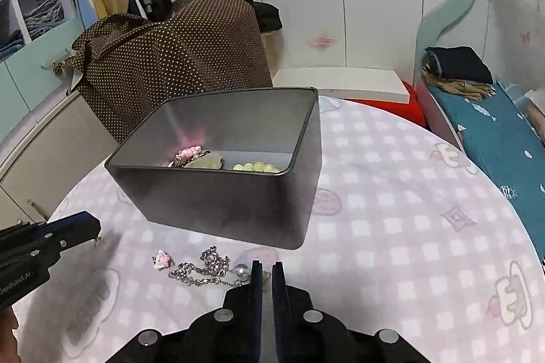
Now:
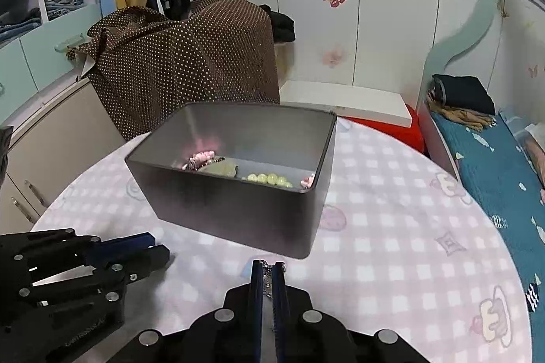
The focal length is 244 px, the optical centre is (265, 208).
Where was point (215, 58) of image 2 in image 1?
[201, 54]
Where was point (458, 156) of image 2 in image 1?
[459, 128]
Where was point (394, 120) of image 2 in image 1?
[391, 98]
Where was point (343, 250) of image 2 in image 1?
[340, 235]
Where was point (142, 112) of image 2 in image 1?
[133, 116]
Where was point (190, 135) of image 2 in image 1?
[172, 132]
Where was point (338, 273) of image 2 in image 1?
[336, 261]
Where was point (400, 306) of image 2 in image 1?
[407, 292]
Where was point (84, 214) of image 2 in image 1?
hidden
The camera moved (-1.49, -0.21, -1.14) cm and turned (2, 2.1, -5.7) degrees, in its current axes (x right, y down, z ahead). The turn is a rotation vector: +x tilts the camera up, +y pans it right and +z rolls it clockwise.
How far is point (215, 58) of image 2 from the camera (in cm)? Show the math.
Match in image 1: (201, 54)
Lens distortion: too large to triangulate
Depth ≈ 57.0 cm
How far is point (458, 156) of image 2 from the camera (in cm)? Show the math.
Match in image 1: (459, 128)
Lens distortion: too large to triangulate
Depth ≈ 65.8 cm
